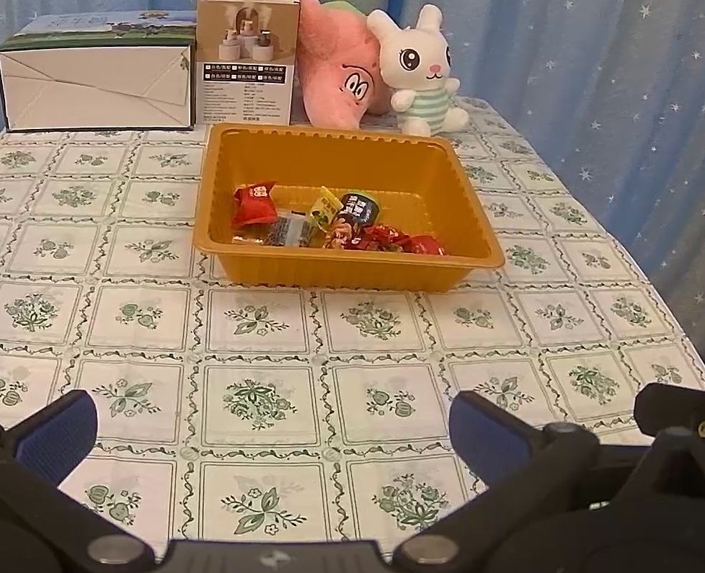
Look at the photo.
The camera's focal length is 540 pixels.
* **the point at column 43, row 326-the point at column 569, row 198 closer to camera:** the point at column 43, row 326
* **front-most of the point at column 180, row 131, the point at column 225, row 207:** the point at column 225, row 207
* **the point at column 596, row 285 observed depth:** 56 centimeters
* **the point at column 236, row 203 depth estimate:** 55 centimeters
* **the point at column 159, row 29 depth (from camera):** 63 centimeters
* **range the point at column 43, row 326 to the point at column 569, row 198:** 64 centimeters
